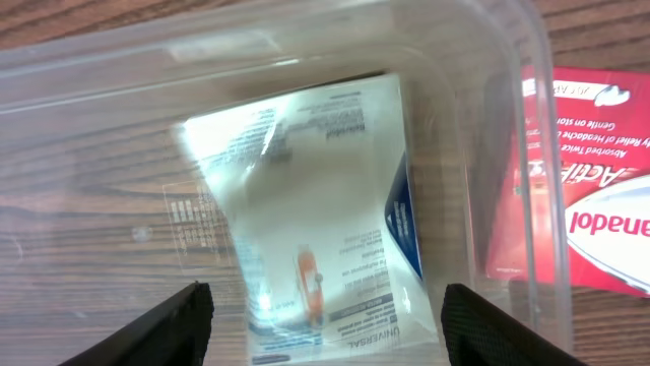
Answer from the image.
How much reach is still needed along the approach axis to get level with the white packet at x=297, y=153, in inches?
About 1.7 inches.

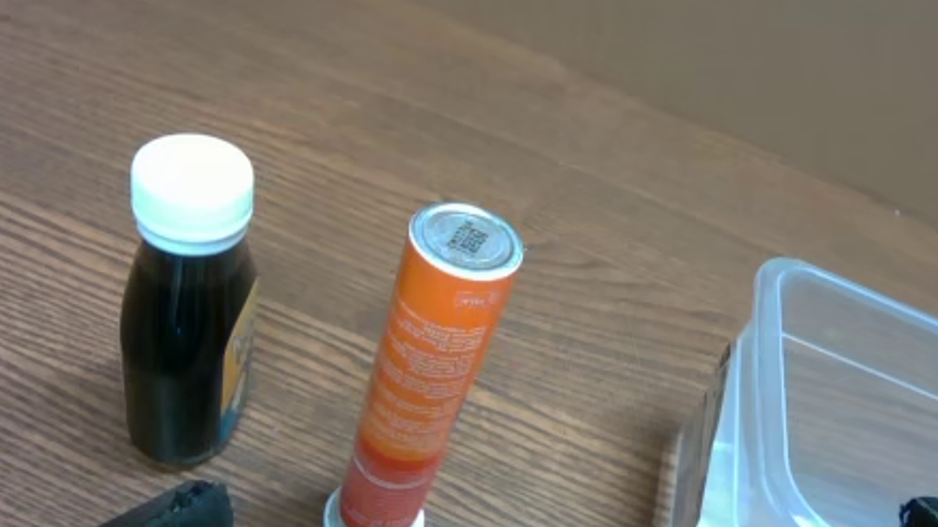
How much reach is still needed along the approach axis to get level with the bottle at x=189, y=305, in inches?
About 3.8 inches.

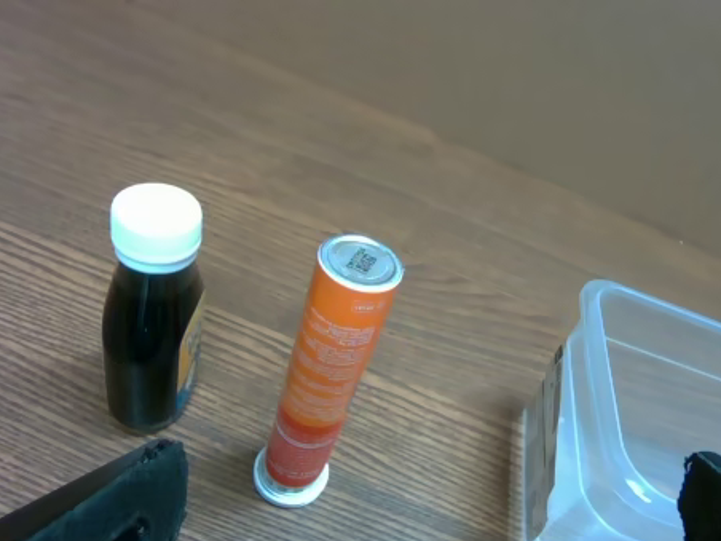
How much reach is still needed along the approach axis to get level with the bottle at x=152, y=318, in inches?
About 3.8 inches.

